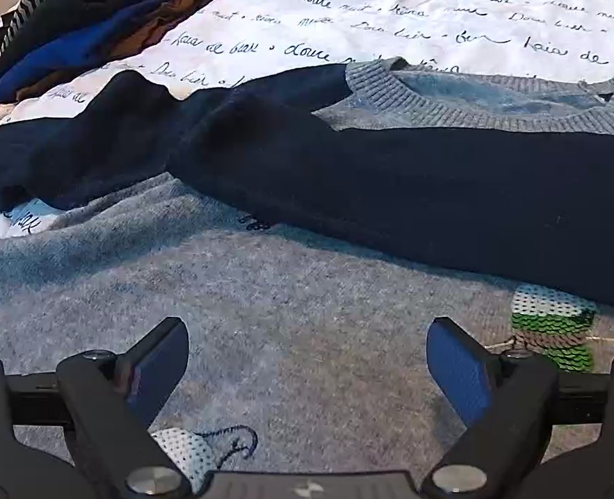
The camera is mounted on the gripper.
Q: Depth to the script-printed bedspread at (522,19), please. (in millimetres)
A: 414
Q: the depth at the surface at (53,434)? (in millimetres)
A: 167
Q: What distance separates the grey sweater at (279,295) from the camera? (in millimetres)
A: 223
